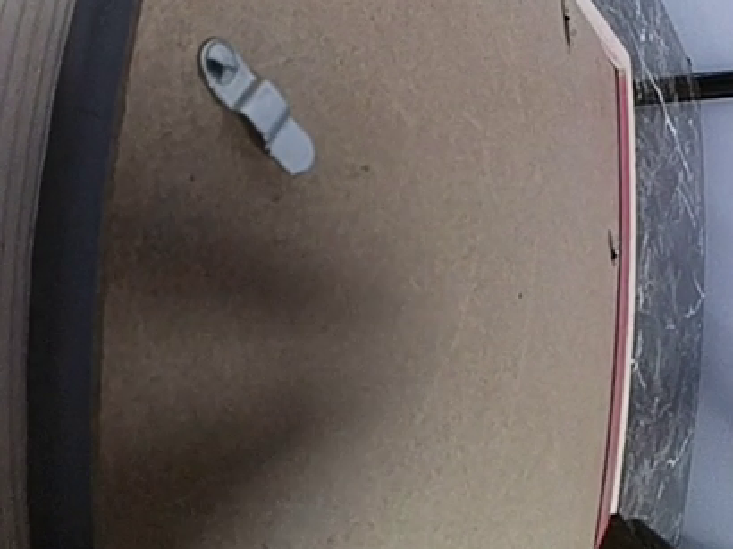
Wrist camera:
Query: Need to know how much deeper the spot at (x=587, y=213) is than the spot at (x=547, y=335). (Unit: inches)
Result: The extra depth of the spot at (x=587, y=213) over the spot at (x=547, y=335) is 1.7 inches.
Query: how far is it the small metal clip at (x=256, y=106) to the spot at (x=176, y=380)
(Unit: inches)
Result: The straight-line distance between the small metal clip at (x=256, y=106) and the spot at (x=176, y=380) is 1.9 inches.
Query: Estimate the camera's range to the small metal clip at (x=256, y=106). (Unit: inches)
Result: Looking through the camera, the small metal clip at (x=256, y=106) is about 4.0 inches away.
